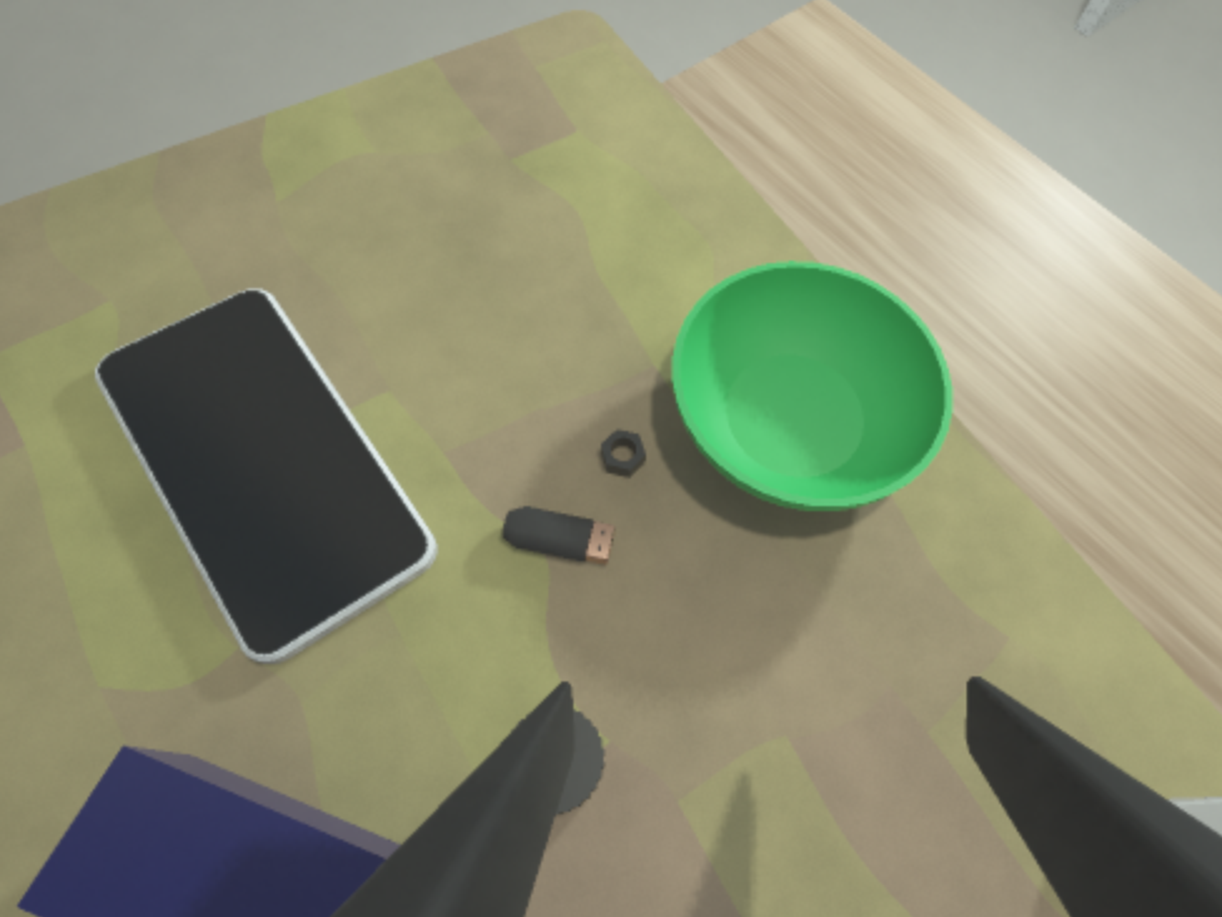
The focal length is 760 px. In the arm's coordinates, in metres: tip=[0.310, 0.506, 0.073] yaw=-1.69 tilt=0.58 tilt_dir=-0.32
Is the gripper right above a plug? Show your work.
Plug: pixel (559, 534)
Spot straight below the gripper: (695, 758)
Error right in the picture ≈ -0.050 m
Error up in the picture ≈ 0.076 m
Picture right, in the arm's axes = (cos(yaw), sin(yaw)) = (cos(-1.69), sin(-1.69)) = (-0.119, -0.993)
Picture up, in the arm's axes = (-sin(yaw), cos(yaw)) = (0.993, -0.119)
Move = error right × picture right + error up × picture up = -0.050 × (-0.119, -0.993) + 0.076 × (0.993, -0.119) = (0.081, 0.041) m
Goal = tip + move = (0.310, 0.506) + (0.081, 0.041) = (0.391, 0.547) m
Length of the move = √(0.081² + 0.041²) = 0.091 m
Lined up (within 0.02 m)? 0.091 ≥ 0.02, so no
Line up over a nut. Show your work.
Nut: pixel (619, 442)
Spot straight below the gripper: (695, 758)
Error right in the picture ≈ -0.029 m
Error up in the picture ≈ 0.118 m
Picture right, in the arm's axes = (cos(yaw), sin(yaw)) = (cos(-1.69), sin(-1.69)) = (-0.119, -0.993)
Picture up, in the arm's axes = (-sin(yaw), cos(yaw)) = (0.993, -0.119)
Move = error right × picture right + error up × picture up = -0.029 × (-0.119, -0.993) + 0.118 × (0.993, -0.119) = (0.121, 0.015) m
Goal = tip + move = (0.310, 0.506) + (0.121, 0.015) = (0.431, 0.521) m
Length of the move = √(0.121² + 0.015²) = 0.122 m
Lined up before moving (within 0.02 m)? 0.122 ≥ 0.02, so no
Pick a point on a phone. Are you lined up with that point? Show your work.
Phone: pixel (264, 474)
Spot straight below the gripper: (695, 758)
Error right in the picture ≈ -0.161 m
Error up in the picture ≈ 0.098 m
Picture right, in the arm's axes = (cos(yaw), sin(yaw)) = (cos(-1.69), sin(-1.69)) = (-0.119, -0.993)
Picture up, in the arm's axes = (-sin(yaw), cos(yaw)) = (0.993, -0.119)
Move = error right × picture right + error up × picture up = -0.161 × (-0.119, -0.993) + 0.098 × (0.993, -0.119) = (0.116, 0.148) m
Goal = tip + move = (0.310, 0.506) + (0.116, 0.148) = (0.426, 0.654) m
Length of the move = √(0.116² + 0.148²) = 0.188 m
Lined up (within 0.02 m)? 0.188 ≥ 0.02, so no
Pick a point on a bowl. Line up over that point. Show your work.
Bowl: pixel (812, 387)
Spot straight below the gripper: (695, 758)
Error right in the picture ≈ 0.052 m
Error up in the picture ≈ 0.147 m
Picture right, in the arm's axes = (cos(yaw), sin(yaw)) = (cos(-1.69), sin(-1.69)) = (-0.119, -0.993)
Picture up, in the arm's axes = (-sin(yaw), cos(yaw)) = (0.993, -0.119)
Move = error right × picture right + error up × picture up = 0.052 × (-0.119, -0.993) + 0.147 × (0.993, -0.119) = (0.140, -0.069) m
Goal = tip + move = (0.310, 0.506) + (0.140, -0.069) = (0.450, 0.437) m
Length of the move = √(0.140² + (-0.069)²) = 0.156 m
Lined up before moving (within 0.02 m)? 0.156 ≥ 0.02, so no
